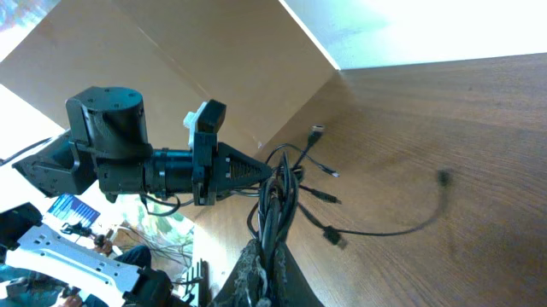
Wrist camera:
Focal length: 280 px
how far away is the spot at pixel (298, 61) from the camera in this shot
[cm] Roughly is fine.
~102 centimeters
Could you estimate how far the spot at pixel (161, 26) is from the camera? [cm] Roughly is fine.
~90 centimeters
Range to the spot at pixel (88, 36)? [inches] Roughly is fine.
~34 inches
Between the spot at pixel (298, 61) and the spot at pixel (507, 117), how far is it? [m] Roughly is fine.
~0.73 meters
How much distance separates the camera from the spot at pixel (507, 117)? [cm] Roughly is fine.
~39 centimeters
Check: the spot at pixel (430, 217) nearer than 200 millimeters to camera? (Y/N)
N
